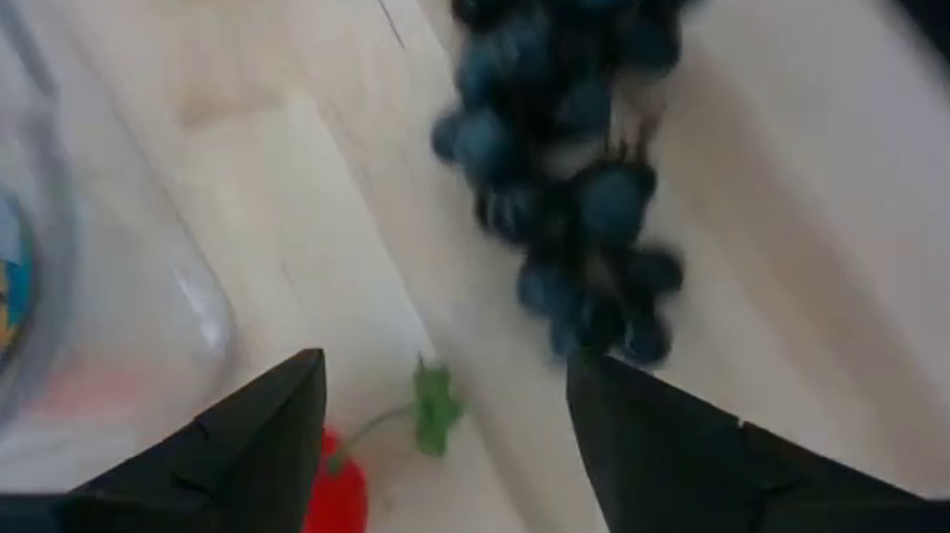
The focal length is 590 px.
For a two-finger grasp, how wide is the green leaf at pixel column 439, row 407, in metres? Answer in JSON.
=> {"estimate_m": 0.014}
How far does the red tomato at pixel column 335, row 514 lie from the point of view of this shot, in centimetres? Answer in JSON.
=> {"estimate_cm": 14.5}
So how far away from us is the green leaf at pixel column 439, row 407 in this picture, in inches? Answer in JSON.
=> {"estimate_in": 6.6}
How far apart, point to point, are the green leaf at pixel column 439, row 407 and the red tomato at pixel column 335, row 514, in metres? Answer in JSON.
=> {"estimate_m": 0.042}
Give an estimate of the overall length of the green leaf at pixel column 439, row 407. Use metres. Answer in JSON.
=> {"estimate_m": 0.026}
